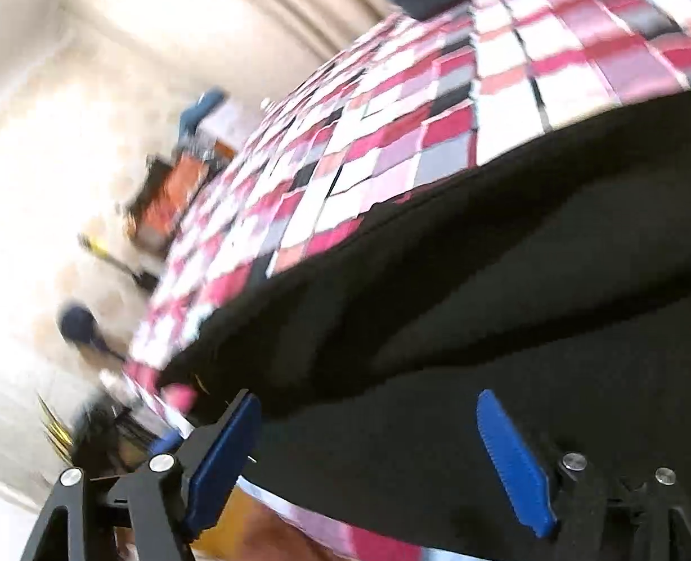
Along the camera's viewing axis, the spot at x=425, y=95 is 38cm out.
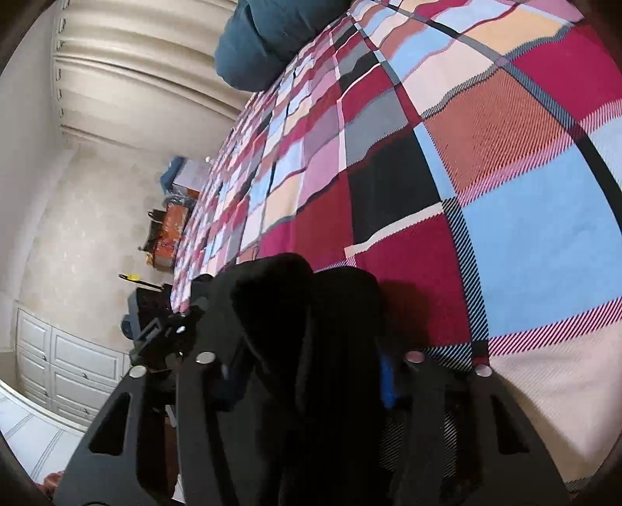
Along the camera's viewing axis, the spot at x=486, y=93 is 9cm out.
